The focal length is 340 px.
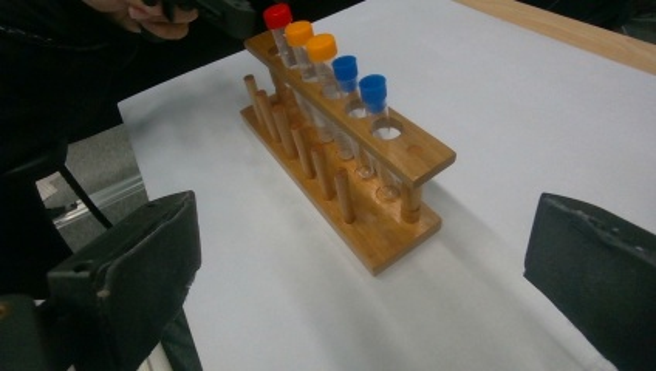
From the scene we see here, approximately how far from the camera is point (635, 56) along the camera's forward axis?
0.401m

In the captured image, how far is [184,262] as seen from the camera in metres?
0.078

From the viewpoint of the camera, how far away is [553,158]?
0.296m

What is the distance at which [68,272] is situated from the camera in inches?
2.14

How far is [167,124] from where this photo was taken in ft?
1.339

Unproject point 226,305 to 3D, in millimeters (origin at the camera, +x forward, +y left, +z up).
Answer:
(250, 75, -90)

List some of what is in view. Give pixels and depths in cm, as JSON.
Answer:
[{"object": "rack", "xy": [372, 224], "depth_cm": 26.1}]

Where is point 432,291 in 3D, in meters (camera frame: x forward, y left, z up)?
(0.236, -0.074, -0.075)

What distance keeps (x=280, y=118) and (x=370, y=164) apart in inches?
3.34

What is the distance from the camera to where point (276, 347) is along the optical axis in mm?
226

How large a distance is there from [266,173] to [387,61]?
22.5 cm

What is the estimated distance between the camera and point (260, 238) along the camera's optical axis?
0.931 ft

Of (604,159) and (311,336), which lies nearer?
(311,336)

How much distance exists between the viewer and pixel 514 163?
29.9cm

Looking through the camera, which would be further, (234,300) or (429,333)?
(234,300)

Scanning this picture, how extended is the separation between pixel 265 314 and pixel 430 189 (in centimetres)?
17.0

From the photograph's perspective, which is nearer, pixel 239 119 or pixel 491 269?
pixel 491 269

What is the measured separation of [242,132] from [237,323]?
0.213 metres
